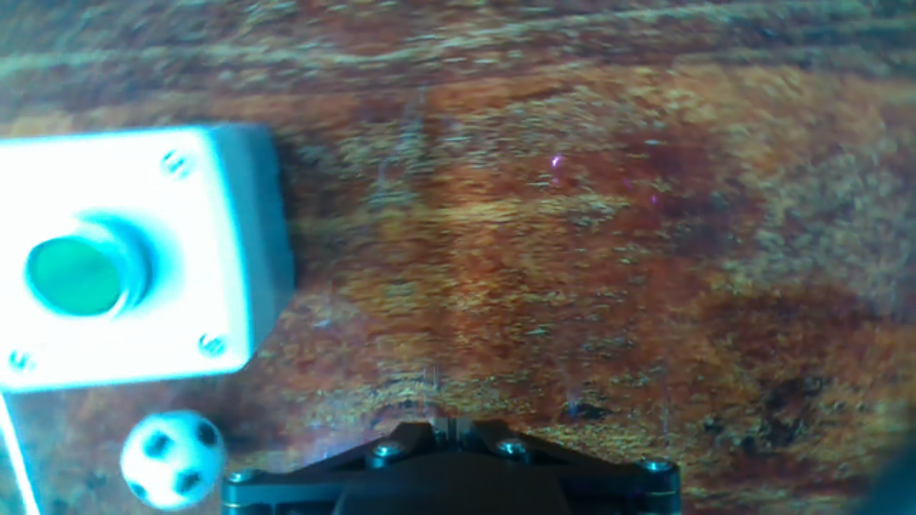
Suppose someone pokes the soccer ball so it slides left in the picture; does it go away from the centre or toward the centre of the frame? away from the centre
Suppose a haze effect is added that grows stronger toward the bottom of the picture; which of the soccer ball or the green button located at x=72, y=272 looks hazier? the soccer ball
